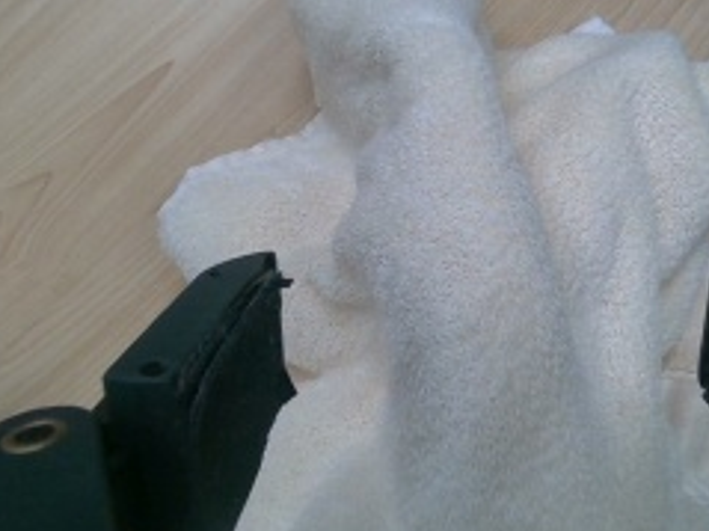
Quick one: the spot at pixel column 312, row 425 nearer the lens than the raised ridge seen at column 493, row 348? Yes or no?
no

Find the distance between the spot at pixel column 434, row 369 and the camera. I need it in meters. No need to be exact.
0.18

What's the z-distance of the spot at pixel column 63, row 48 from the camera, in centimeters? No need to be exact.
31

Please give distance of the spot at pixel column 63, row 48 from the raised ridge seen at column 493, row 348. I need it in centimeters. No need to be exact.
25

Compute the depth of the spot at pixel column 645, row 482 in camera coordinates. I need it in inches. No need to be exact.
7

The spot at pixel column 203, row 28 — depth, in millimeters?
306

